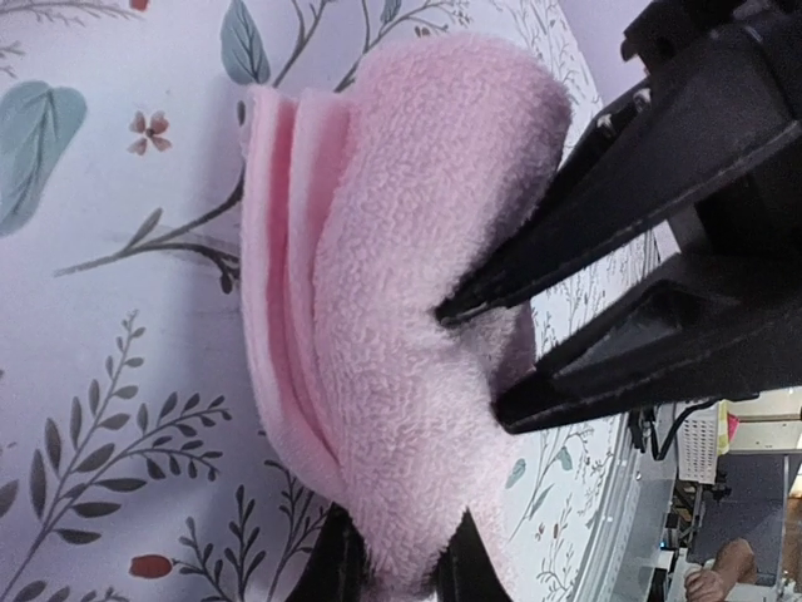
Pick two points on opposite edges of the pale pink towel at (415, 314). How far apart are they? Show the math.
Actual size ~ 6.6 cm
Edge pixels: (242, 288), (532, 333)
Apparent size = sqrt((532 - 242)**2 + (333 - 288)**2) = 293 px
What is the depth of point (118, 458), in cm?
6.8
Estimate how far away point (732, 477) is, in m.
2.411
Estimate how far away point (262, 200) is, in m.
0.085
